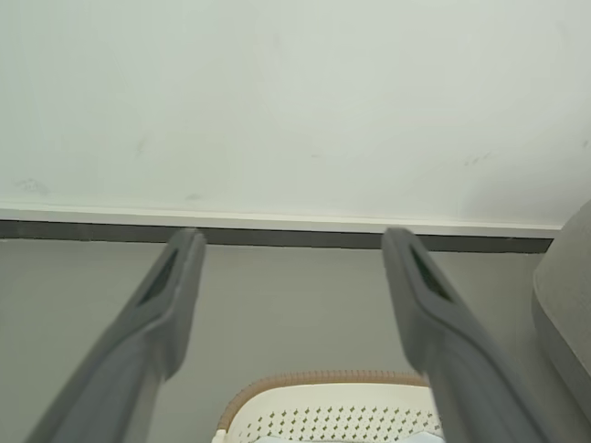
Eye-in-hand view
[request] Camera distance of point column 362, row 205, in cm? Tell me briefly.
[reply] From the viewpoint of this photo, point column 362, row 205 is 83.3 cm away.
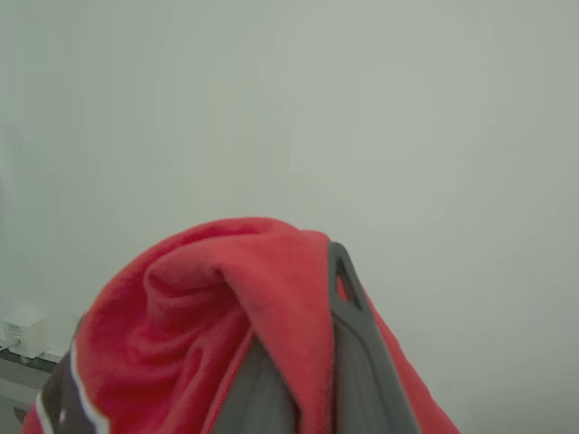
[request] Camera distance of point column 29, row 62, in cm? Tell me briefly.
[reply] From the viewpoint of this photo, point column 29, row 62 is 80.3 cm away.
